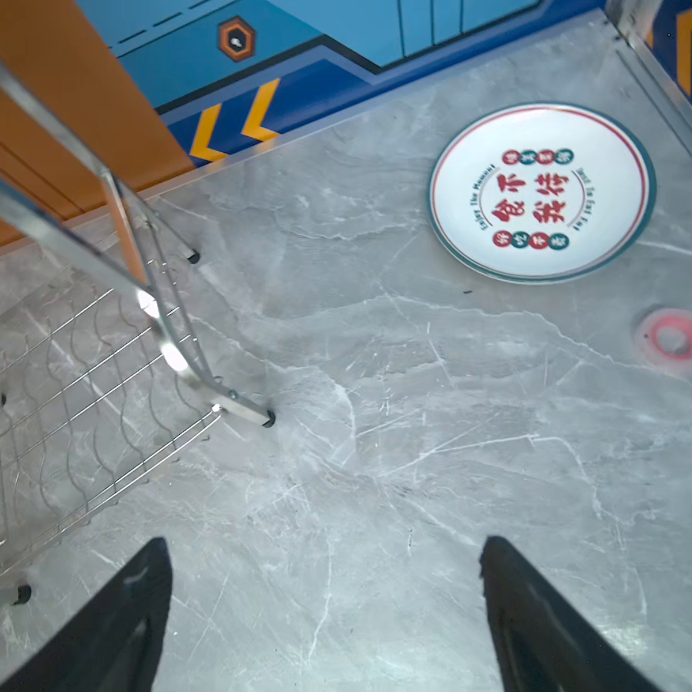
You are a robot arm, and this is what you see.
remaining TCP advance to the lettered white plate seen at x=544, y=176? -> Around 0.361 meters to go.
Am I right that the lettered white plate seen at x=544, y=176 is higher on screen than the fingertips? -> Yes.
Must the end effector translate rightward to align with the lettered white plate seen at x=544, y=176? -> Yes
